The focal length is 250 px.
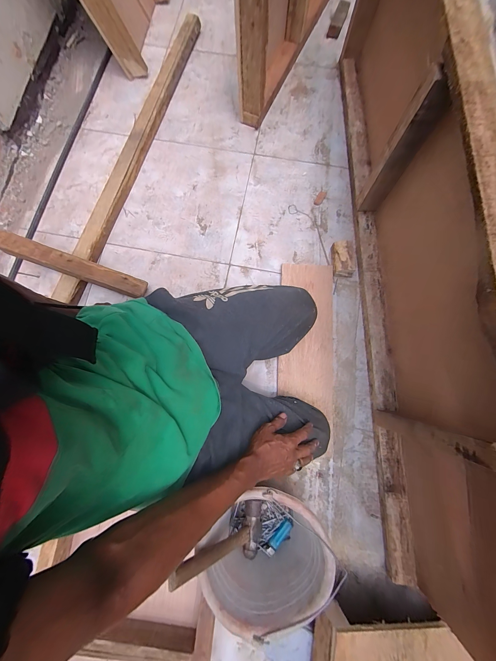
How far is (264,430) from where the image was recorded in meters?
0.460

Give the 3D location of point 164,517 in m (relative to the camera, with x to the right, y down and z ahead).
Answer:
(-0.103, 0.231, 0.310)

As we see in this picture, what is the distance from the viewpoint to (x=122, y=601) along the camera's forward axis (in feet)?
0.794

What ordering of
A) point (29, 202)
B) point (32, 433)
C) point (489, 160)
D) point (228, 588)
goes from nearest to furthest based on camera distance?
1. point (32, 433)
2. point (489, 160)
3. point (228, 588)
4. point (29, 202)

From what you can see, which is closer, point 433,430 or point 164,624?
point 433,430

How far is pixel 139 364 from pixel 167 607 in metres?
0.680

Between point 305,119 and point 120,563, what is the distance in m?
1.177

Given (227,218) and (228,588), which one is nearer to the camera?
(228,588)

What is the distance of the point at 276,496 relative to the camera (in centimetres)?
49.1

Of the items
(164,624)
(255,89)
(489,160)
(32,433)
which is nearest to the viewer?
(32,433)

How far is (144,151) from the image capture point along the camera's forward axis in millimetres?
833

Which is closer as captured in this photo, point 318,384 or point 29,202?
point 318,384

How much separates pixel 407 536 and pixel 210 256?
89.1 centimetres

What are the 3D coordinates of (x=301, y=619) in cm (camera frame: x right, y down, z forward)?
(9.8, 53.3, 46.4)

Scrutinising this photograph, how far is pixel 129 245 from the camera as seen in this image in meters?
0.787

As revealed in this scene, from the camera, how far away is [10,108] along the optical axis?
2.629 feet

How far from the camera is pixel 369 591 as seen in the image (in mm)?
603

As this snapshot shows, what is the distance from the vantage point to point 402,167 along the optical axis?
23.66 inches

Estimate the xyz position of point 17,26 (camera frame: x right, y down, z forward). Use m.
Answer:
(-0.710, -0.936, 0.775)

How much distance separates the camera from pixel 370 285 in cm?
71.6

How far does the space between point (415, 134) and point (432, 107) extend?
57 millimetres

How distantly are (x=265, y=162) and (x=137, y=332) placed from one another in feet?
2.485

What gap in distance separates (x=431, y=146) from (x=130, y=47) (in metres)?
1.011
